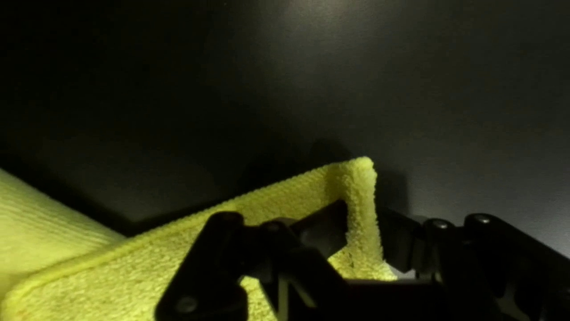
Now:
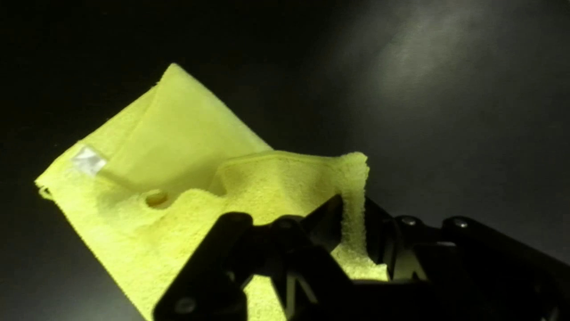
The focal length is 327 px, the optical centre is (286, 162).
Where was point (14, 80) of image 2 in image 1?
out of view
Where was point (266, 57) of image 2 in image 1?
[57, 55]
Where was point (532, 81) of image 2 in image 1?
[522, 40]
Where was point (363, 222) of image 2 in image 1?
on the gripper
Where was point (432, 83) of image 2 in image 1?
[372, 64]
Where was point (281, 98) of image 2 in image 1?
[109, 132]
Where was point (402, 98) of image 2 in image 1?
[326, 99]
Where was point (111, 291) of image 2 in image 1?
out of view
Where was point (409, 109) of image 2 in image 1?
[339, 116]
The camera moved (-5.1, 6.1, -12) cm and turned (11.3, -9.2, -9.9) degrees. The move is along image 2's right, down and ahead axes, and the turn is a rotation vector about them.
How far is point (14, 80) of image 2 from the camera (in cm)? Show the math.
Match in image 1: out of view, so can't triangulate
Depth ~ 28.9 cm
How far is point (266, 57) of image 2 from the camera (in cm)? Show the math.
Match in image 1: (57, 55)
Lens distortion: small
Without the rotation = (57, 55) rotated by (-11.3, 9.2, 9.9) degrees = (150, 100)
Shift in x = 150 - 266 = -116 px
Pixels from centre = 150 - 286 = -136 px
Depth = (focal length * move right - pixels from centre * move ahead) / shift = (327 * (-5.1) - (-136) * (-12)) / (-116) = (-1667.7 - 1632) / (-116) = -3299.7 / (-116) = 28.4 cm
